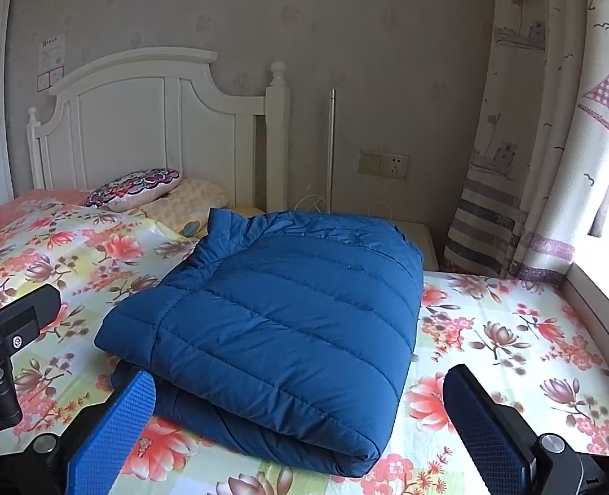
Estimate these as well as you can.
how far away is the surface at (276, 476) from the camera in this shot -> Approx. 0.224 m
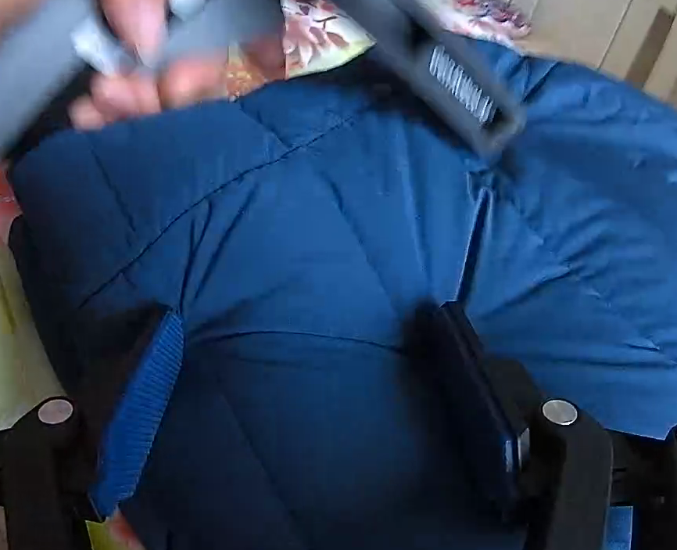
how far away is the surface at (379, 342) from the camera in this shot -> Approx. 0.121 m
